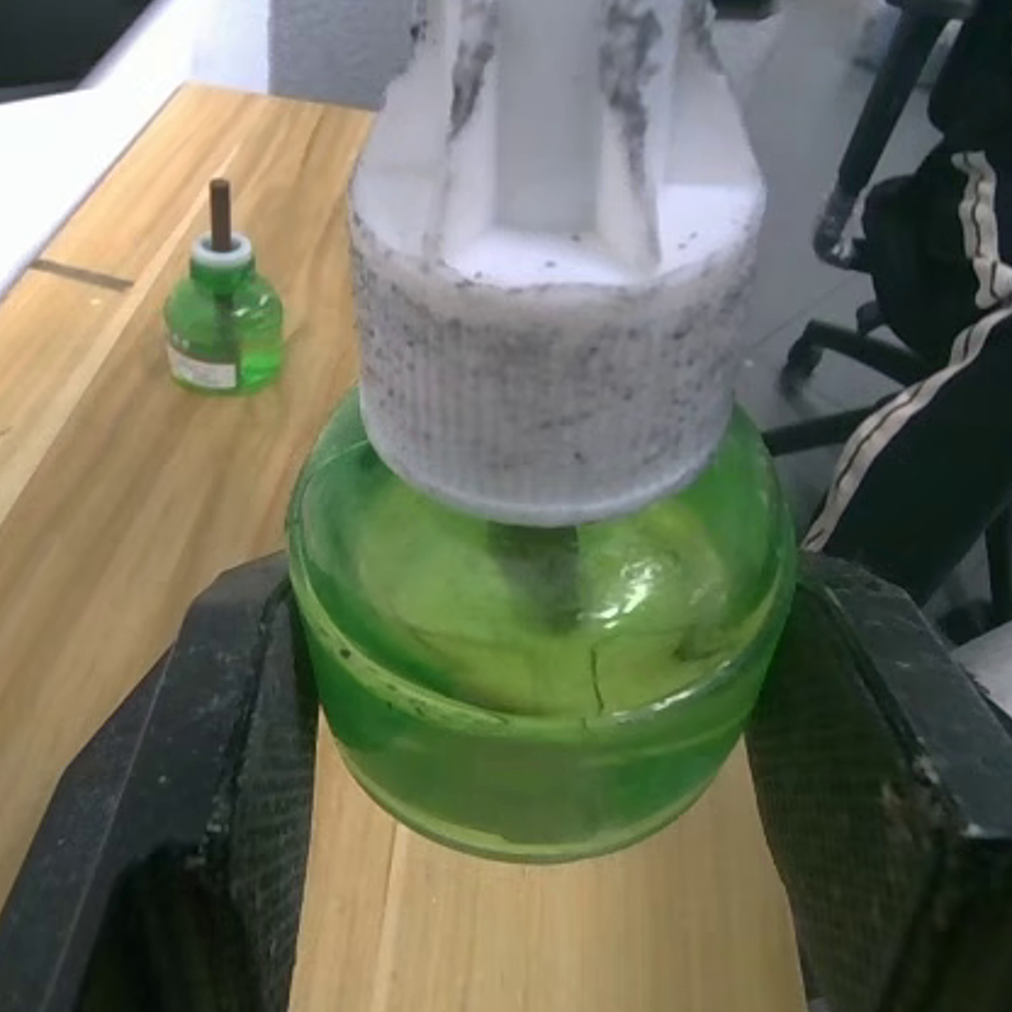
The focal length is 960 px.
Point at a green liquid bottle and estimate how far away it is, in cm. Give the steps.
Location: (538, 692)
Edge pixels: (302, 621), (776, 645)
Size in pixels = √((776 − 302)² + (645 − 621)²) = 475 px
Actual size ≈ 3.6 cm
Distance = focal length × actual size / size in pixels = 960 × 3.6 / 475 = 7.3 cm
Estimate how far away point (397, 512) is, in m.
0.067
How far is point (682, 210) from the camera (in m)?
0.052
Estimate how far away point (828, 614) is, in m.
0.073
